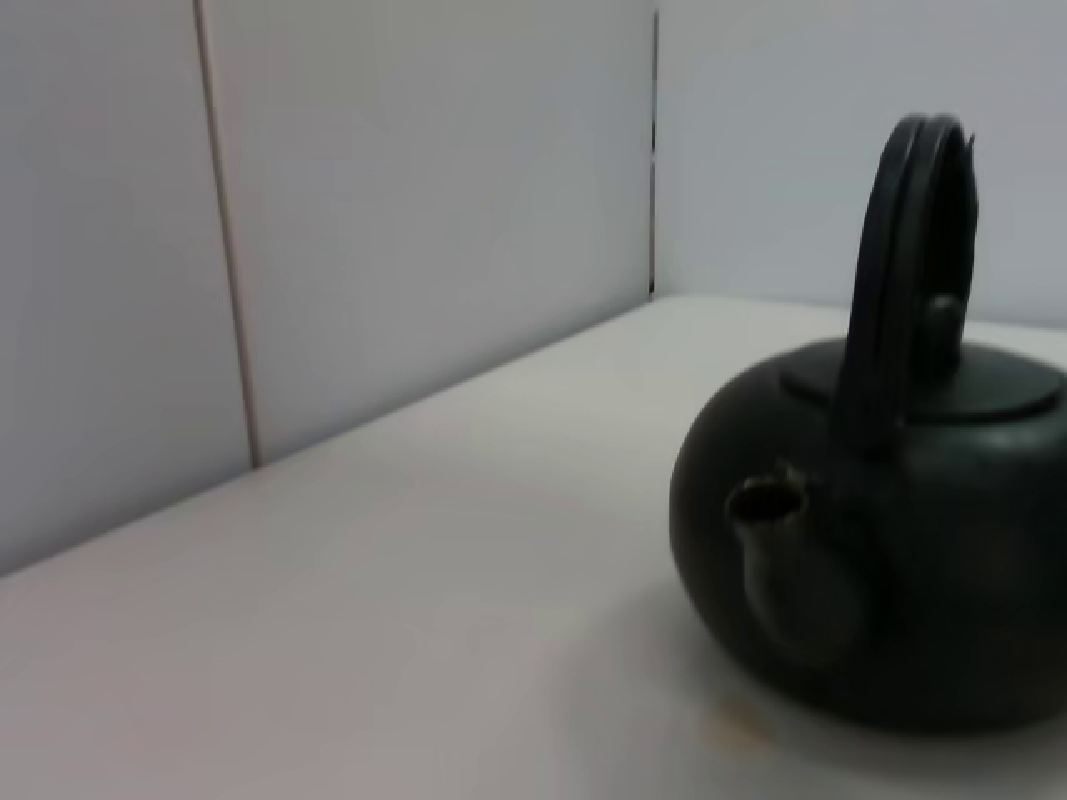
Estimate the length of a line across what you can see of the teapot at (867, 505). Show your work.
Real size ≈ 13.2 cm
Opposite edges: (867, 207), (867, 724)
Size in pixels = 724 - 207 = 517 px
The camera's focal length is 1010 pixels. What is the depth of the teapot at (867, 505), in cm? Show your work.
Distance = focal length × real size / size in pixels = 1010 × 13.2 / 517 = 25.8 cm
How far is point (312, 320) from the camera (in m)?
0.495
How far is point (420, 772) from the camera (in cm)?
26.8
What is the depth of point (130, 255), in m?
0.408
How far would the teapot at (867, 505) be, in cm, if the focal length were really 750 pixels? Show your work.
Distance = focal length × real size / size in pixels = 750 × 13.2 / 517 = 19.1 cm
